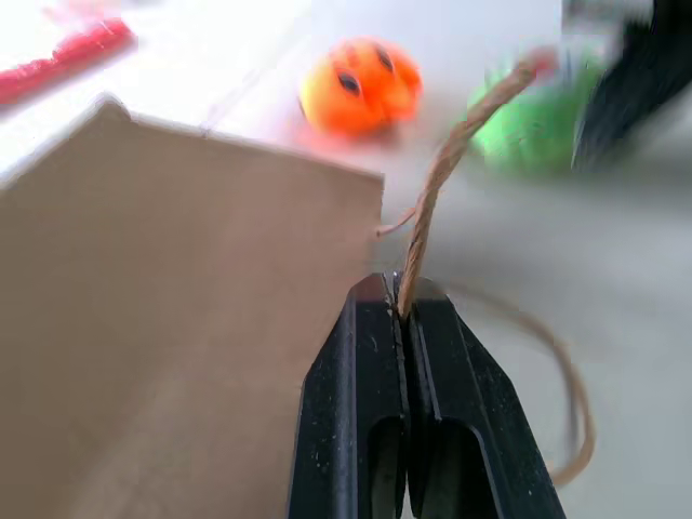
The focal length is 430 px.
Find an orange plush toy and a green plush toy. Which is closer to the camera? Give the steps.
Orange plush toy: at (363, 87), depth ≈ 28.2 cm
Green plush toy: at (527, 137), depth ≈ 24.1 cm
Comparison: 24.1 < 28.2
Closer to the camera: green plush toy
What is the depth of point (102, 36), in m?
0.44
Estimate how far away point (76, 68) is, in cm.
41.9
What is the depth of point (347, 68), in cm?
28.4
